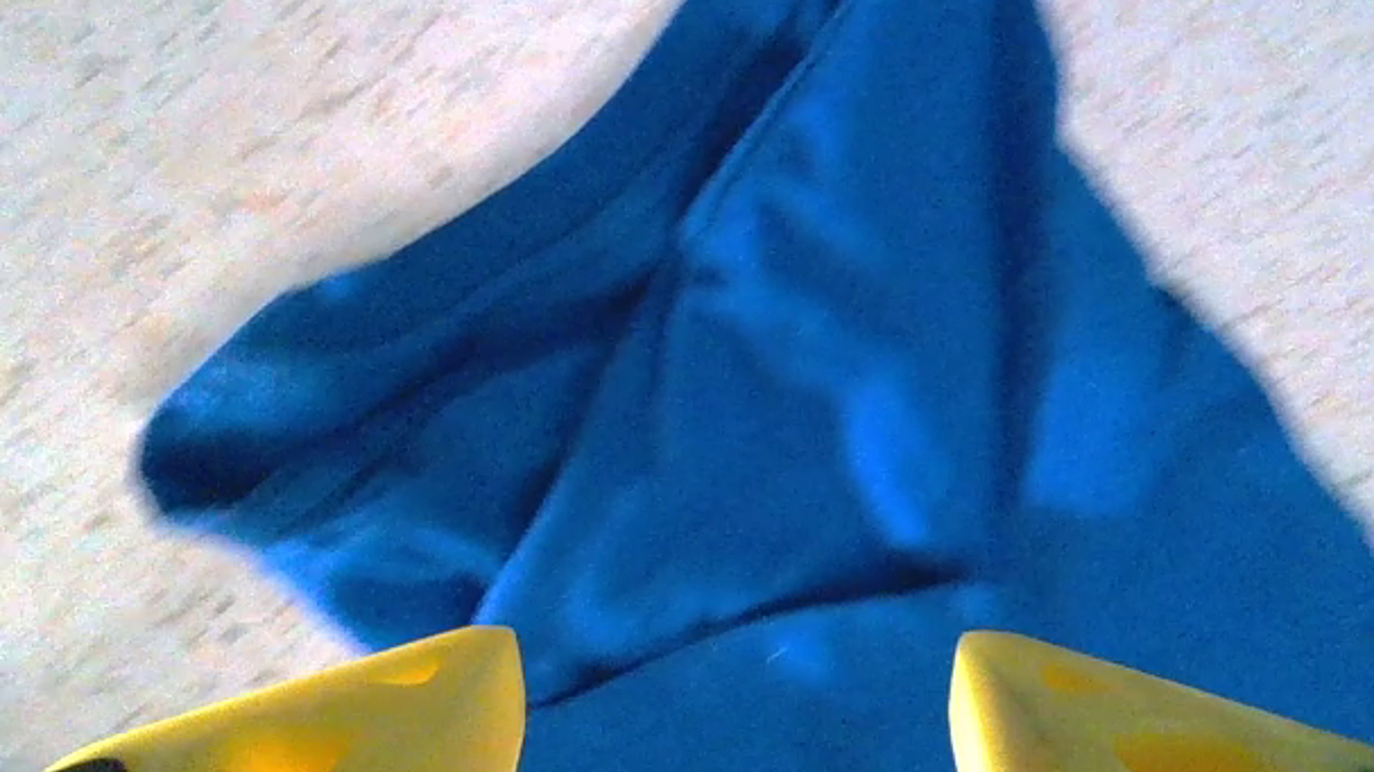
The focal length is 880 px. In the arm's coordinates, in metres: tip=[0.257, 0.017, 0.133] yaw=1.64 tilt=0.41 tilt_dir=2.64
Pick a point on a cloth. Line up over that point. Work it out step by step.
Cloth: pixel (802, 386)
Where the gripper would land: (628, 444)
Gap right in the image ~ 0.041 m
Gap up in the image ~ 0.012 m
Image right, in the arm's axes = (cos(yaw), sin(yaw)) = (cos(1.64), sin(1.64)) = (-0.069, 0.998)
Image up, in the arm's axes = (-sin(yaw), cos(yaw)) = (-0.998, -0.069)
Move = gap right * image right + gap up * image up = 0.041 * (-0.069, 0.998) + 0.012 * (-0.998, -0.069) = (-0.015, 0.040) m
New position = tip + move = (0.257, 0.017) + (-0.015, 0.040) = (0.242, 0.057) m
Length of the move = sqrt((-0.015)**2 + 0.040**2) = 0.043 m
Already lined up (within 0.02 m)? 0.043 >= 0.02, so no
